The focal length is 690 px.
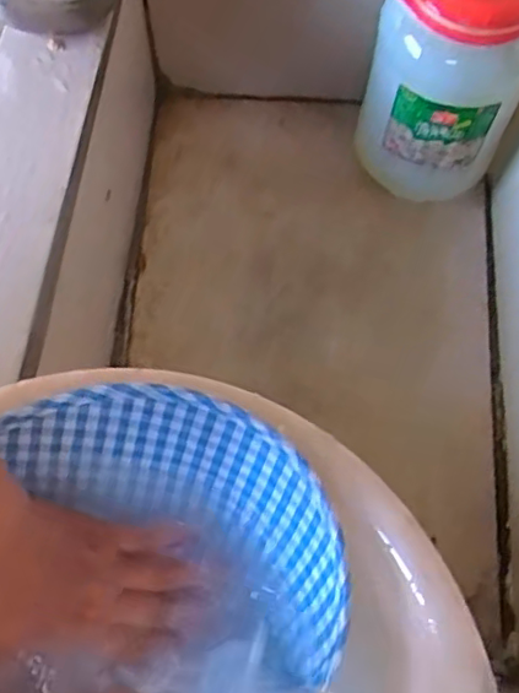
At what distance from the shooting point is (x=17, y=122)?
0.632 m

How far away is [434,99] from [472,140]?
65mm

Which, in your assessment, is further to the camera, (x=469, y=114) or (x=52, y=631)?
(x=469, y=114)

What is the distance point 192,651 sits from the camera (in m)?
0.391

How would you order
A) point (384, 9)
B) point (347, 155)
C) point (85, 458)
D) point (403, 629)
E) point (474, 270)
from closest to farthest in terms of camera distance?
point (403, 629)
point (85, 458)
point (384, 9)
point (474, 270)
point (347, 155)

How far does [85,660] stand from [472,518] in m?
0.439

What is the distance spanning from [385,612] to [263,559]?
0.081 m

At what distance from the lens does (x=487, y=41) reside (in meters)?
0.694

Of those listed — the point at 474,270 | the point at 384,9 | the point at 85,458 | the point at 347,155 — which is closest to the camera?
the point at 85,458

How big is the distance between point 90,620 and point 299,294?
52.7 centimetres

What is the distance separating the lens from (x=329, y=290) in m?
0.844

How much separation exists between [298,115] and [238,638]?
748mm

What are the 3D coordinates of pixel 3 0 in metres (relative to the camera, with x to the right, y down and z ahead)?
(-0.231, -0.312, 0.608)

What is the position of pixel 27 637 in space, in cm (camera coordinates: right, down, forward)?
(-12.4, 15.5, 36.8)

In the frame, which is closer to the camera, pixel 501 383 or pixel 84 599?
pixel 84 599

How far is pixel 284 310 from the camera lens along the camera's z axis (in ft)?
2.711

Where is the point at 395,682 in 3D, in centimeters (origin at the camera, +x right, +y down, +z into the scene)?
(7.0, 17.2, 35.7)

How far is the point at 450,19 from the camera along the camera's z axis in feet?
2.274

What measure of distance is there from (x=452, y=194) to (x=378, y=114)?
0.151m

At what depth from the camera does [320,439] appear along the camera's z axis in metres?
0.383

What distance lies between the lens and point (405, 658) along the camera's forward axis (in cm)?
35.7

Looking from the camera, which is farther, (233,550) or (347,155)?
(347,155)

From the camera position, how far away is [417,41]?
72.0 cm
